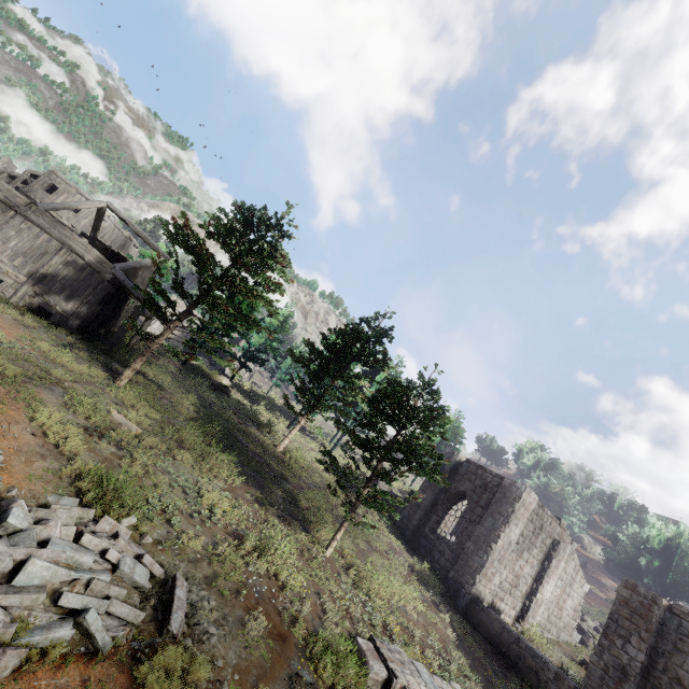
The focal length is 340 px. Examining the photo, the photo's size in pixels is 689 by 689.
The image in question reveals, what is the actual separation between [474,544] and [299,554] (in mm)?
11223

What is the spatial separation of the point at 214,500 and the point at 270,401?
31150 millimetres

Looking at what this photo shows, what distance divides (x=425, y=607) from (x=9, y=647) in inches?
521

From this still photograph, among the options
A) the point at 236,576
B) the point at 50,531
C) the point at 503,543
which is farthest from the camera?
the point at 503,543

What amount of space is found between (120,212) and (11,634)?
24.3 meters

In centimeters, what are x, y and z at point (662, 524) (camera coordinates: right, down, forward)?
(3746, 2123, 4056)

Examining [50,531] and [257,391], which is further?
[257,391]

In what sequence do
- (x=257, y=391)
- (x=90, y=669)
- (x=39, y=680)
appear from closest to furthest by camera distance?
(x=39, y=680)
(x=90, y=669)
(x=257, y=391)

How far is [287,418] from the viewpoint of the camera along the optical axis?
37.4 meters

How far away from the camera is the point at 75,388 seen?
37.3 feet

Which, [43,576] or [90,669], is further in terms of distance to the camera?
[43,576]

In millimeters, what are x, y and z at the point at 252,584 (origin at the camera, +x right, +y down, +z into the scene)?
(-2202, 5731, 8242)

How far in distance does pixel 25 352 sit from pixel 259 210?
1021 cm

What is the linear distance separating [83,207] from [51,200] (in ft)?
46.6

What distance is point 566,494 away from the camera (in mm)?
60719

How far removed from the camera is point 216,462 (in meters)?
12.4

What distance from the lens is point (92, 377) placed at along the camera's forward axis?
13.5m

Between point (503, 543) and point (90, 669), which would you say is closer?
point (90, 669)

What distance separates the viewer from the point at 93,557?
5840mm

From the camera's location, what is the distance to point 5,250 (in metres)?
16.6

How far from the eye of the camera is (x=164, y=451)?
37.3ft

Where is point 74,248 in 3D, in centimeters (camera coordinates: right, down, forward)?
(-1381, -493, 1764)

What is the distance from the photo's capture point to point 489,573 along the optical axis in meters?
17.1
